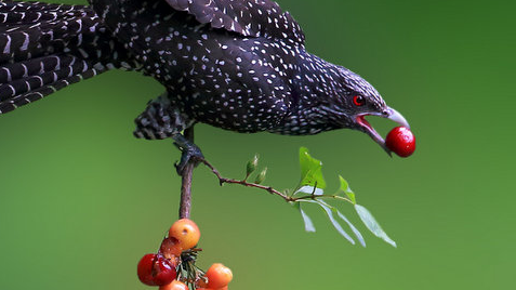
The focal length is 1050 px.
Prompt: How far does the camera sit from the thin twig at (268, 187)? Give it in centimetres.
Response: approximately 82.5 centimetres

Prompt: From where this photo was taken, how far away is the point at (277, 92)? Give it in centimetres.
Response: approximately 91.9 centimetres

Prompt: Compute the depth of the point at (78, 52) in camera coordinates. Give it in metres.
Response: approximately 0.927 metres

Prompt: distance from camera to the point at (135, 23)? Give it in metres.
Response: approximately 0.885 metres

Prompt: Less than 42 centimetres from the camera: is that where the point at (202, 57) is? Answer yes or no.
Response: no

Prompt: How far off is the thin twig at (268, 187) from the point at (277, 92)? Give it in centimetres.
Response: approximately 12.1 centimetres

